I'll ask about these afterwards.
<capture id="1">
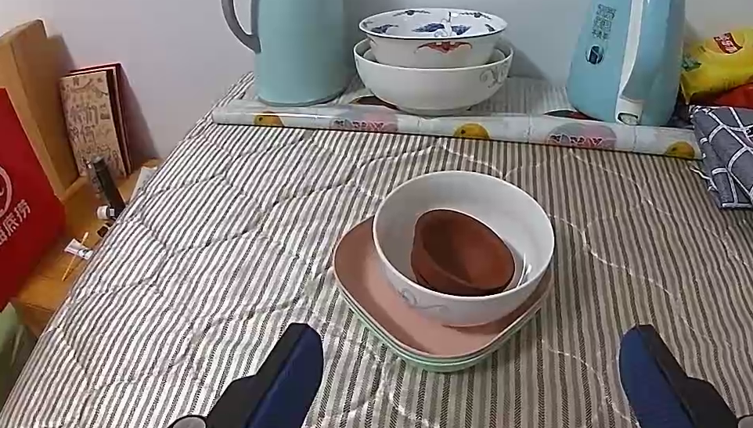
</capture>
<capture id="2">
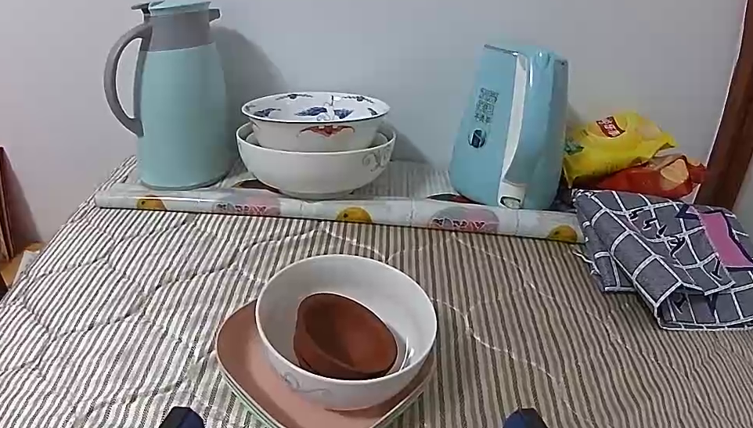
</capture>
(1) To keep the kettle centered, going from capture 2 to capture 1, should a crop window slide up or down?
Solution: up
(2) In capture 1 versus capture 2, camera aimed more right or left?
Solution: left
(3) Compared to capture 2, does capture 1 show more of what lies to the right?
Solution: no
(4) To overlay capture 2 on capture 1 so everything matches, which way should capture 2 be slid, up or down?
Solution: up
